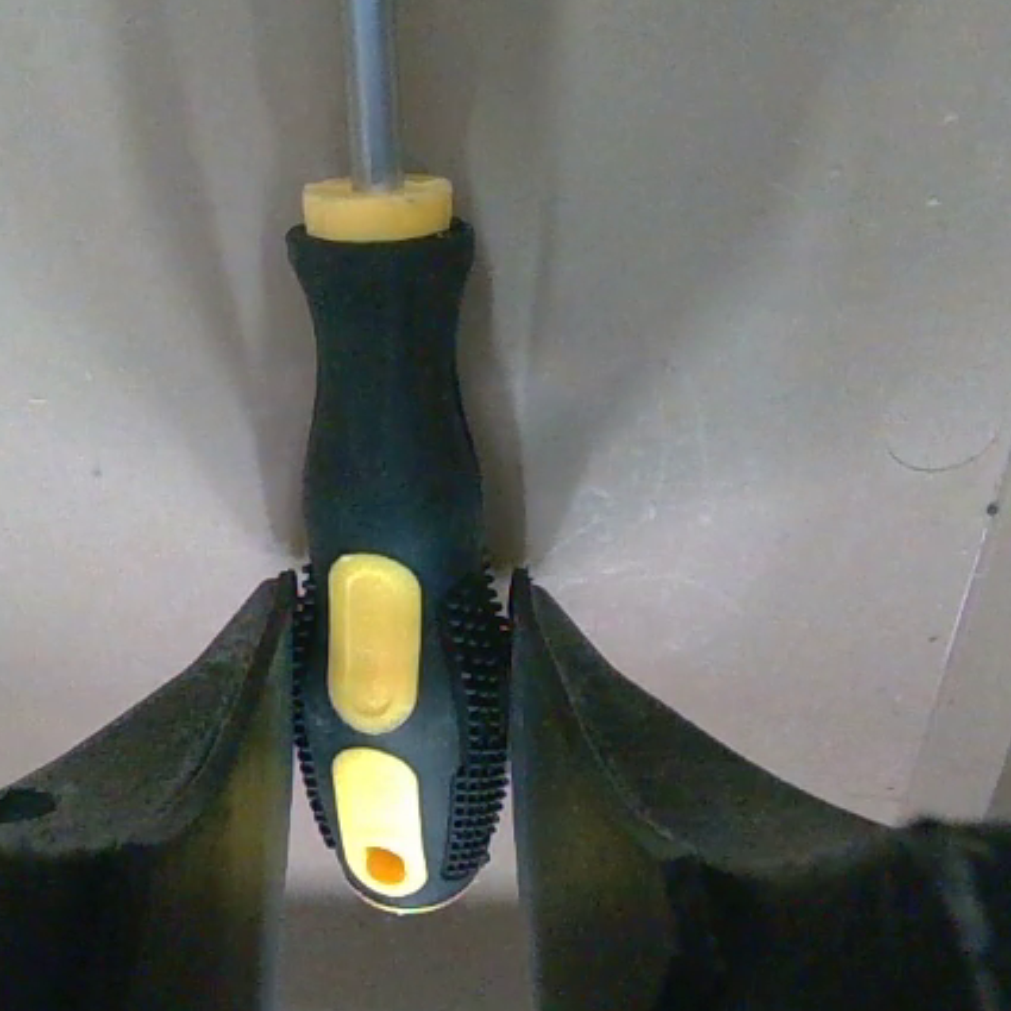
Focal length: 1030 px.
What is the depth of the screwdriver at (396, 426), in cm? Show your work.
True size: about 10.8 cm
Opposite edges: (390, 2), (404, 911)
Size in the image = sqrt((404 - 390)^2 + (911 - 2)^2) = 909 px
Distance = focal length * true size / size in the image = 1030 * 10.8 / 909 = 12.2 cm
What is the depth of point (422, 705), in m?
0.097
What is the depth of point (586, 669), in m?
0.109
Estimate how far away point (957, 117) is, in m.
0.116
